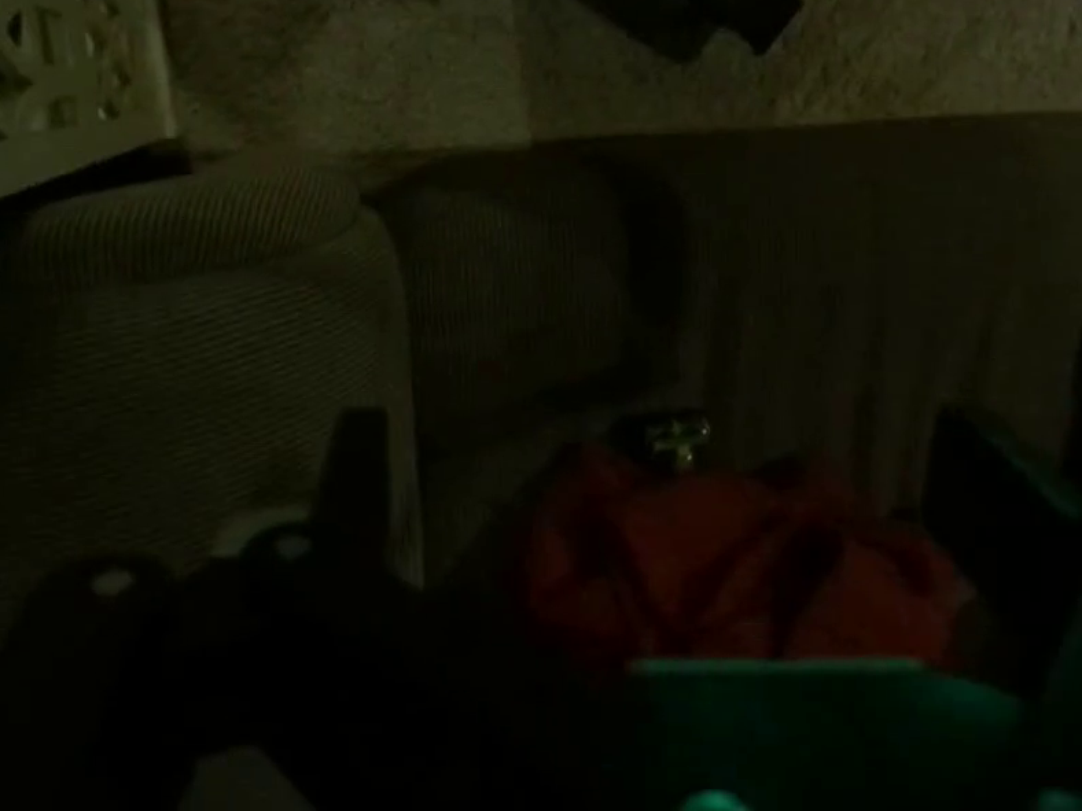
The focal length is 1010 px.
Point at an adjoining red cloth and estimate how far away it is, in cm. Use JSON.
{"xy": [692, 566], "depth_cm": 77.8}
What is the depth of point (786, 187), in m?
0.81
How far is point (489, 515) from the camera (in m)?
0.85
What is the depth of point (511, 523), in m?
0.86
